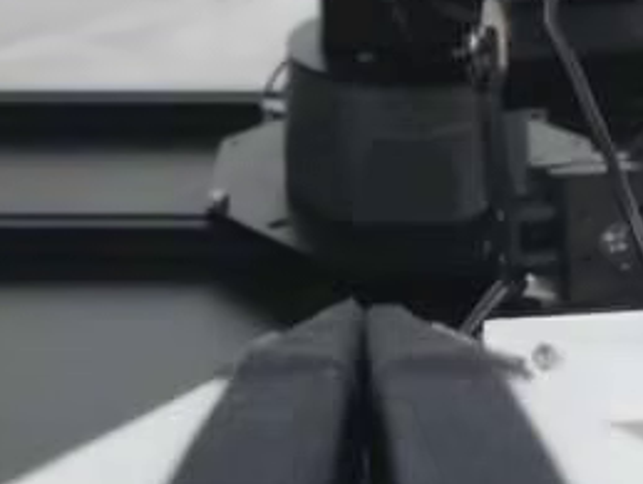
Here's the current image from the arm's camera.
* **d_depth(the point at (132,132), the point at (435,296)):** 204 millimeters
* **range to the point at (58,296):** 753 millimeters
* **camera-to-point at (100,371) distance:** 693 millimeters
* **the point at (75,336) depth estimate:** 720 millimeters
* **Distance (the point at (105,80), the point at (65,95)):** 74 millimeters
